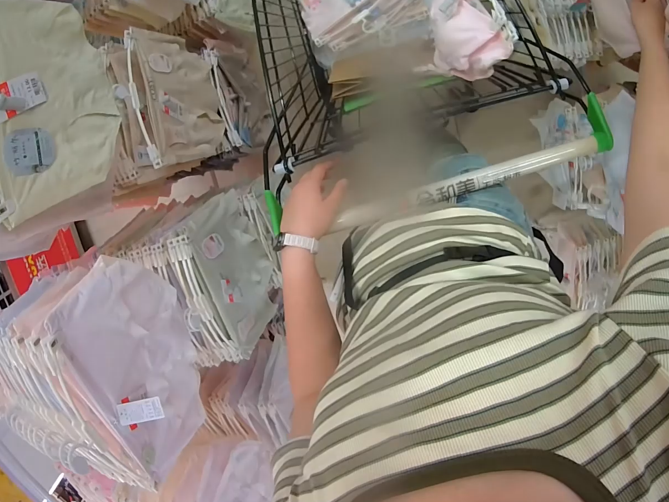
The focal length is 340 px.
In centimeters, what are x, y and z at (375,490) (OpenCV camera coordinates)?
(1.9, 14.9, 17.3)

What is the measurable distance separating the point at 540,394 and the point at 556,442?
0.033 meters

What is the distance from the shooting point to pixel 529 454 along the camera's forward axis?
0.453 ft

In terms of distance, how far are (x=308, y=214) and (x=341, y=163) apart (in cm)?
82.1

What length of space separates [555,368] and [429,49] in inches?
26.06

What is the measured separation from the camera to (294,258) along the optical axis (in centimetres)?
43.0

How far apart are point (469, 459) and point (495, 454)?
0.015m

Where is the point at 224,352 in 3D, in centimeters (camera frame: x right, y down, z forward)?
(-22.8, 20.8, 65.4)

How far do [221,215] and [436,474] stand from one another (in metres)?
0.644

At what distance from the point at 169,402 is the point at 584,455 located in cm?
53.6

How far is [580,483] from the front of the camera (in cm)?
11.0

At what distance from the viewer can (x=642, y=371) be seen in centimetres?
12.3

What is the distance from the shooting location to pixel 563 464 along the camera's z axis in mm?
123

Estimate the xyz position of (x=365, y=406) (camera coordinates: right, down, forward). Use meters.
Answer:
(0.019, 0.114, 0.231)

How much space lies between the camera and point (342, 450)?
21.7 cm

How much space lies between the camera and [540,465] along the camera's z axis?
0.426ft

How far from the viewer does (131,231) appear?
2.306 ft

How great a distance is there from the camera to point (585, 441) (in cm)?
12.4
